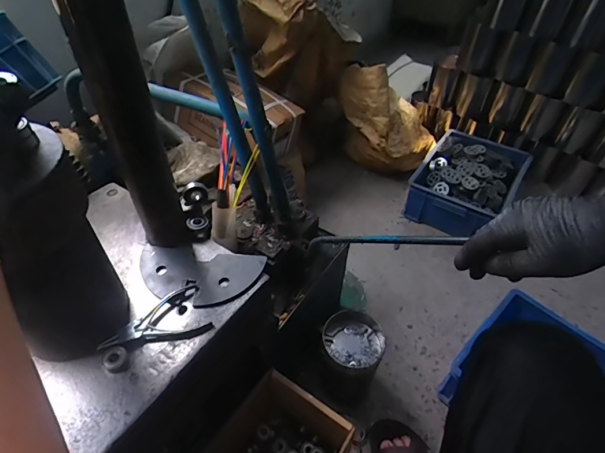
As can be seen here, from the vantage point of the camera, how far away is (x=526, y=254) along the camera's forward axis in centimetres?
36.2

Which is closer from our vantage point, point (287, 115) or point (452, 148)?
point (287, 115)

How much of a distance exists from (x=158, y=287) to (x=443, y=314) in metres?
0.813

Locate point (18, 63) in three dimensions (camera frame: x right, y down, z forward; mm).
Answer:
(-442, -255, 596)

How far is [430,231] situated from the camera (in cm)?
129.0

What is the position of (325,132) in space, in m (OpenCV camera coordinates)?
(0.088, -0.364, 1.471)

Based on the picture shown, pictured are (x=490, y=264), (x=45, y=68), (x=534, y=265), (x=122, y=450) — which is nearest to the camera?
(x=534, y=265)

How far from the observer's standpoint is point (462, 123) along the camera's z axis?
5.165 ft

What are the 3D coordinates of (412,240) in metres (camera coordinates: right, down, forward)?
(0.153, 0.019, 0.531)

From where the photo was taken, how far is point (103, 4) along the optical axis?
38.3cm

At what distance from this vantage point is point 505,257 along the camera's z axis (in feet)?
1.237

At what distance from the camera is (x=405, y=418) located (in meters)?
0.861

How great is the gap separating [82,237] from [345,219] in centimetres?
91.3

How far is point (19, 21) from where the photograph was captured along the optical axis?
0.761 metres

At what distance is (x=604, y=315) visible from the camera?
42.19 inches

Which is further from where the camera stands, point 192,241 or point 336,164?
point 336,164

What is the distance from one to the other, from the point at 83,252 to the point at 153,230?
165mm

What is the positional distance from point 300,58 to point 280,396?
923mm

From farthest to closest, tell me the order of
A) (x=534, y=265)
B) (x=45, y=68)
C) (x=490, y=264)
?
(x=45, y=68) → (x=490, y=264) → (x=534, y=265)

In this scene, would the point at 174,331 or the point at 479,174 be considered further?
the point at 479,174

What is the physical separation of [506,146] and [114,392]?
1.475 meters

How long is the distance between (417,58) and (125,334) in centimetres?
253.3

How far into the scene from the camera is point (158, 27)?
3.355 ft
